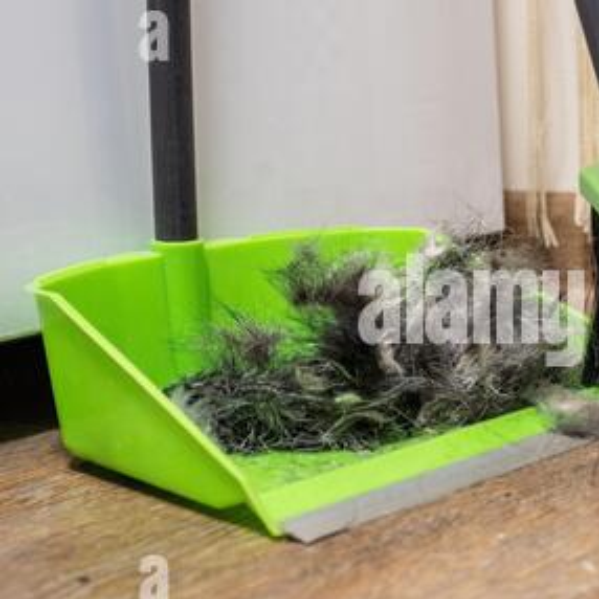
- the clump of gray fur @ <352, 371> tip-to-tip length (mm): 193
